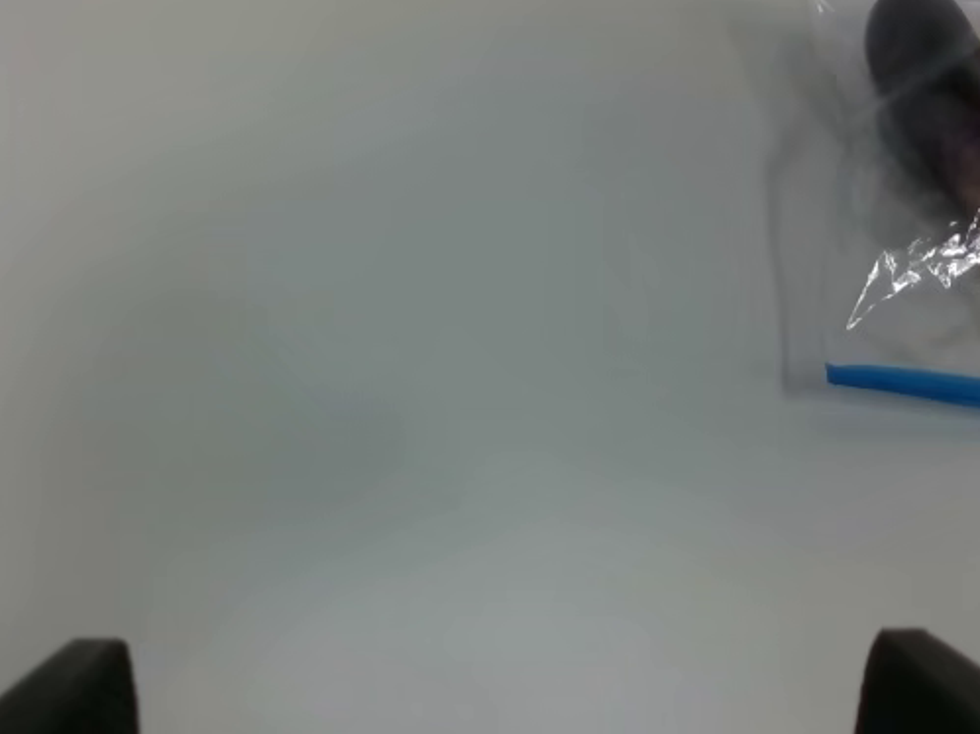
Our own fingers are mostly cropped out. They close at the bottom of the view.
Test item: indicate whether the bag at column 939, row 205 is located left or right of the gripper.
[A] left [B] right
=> [B]
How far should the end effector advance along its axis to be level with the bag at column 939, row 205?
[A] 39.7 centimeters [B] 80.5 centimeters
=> [A]
